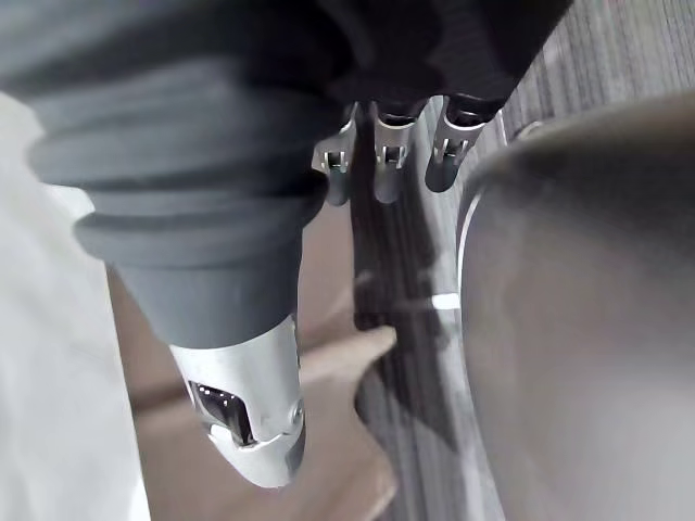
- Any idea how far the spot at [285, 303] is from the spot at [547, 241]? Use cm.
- It's about 12.5cm.
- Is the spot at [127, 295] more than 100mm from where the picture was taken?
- Yes
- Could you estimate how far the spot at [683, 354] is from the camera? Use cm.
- The spot at [683, 354] sits about 12.3cm away.
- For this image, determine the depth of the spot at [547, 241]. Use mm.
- The camera is 141mm from the spot at [547, 241].
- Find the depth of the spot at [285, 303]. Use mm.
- The spot at [285, 303] sits about 70mm away.
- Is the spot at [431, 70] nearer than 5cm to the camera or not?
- No
